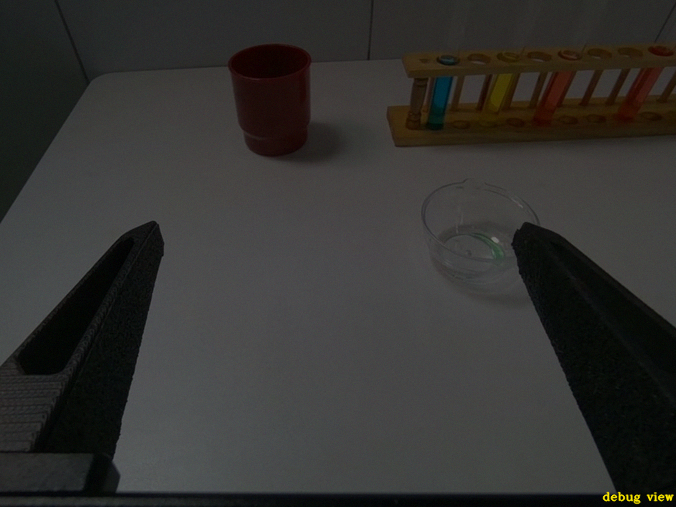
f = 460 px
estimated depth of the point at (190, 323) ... 33.8 cm
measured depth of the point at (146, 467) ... 26.8 cm
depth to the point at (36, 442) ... 6.3 cm
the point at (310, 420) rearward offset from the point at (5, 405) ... 22.3 cm
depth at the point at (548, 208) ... 43.4 cm
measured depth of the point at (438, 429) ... 28.9 cm
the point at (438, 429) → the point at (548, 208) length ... 24.8 cm
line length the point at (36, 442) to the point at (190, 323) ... 28.4 cm
